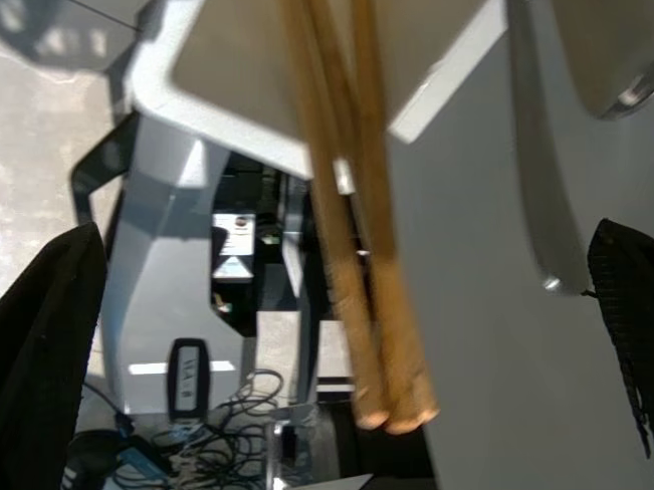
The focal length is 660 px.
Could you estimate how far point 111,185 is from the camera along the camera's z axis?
68.9cm

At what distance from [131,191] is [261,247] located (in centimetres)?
18.8

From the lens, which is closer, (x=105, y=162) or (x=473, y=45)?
(x=473, y=45)

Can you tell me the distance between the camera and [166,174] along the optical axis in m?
0.624

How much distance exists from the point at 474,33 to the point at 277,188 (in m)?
0.561

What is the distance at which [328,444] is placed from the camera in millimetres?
472

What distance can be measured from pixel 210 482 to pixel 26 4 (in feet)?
3.834

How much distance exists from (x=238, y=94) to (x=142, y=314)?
1.977ft

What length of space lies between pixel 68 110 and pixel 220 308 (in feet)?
1.093

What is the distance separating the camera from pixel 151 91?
0.168 m

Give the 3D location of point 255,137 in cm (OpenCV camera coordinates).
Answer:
(-2.1, -3.1, 18.8)

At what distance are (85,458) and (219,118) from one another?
141.7 cm

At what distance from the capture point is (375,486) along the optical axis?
0.400 metres

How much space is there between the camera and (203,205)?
64.2 centimetres

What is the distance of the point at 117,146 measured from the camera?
24.50 inches

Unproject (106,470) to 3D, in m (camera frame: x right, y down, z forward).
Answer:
(-0.511, 0.521, 1.446)

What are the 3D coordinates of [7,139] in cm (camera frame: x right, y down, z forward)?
(-43.0, -14.2, 85.7)

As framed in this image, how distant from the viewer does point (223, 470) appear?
1.516m

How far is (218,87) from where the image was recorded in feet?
0.591
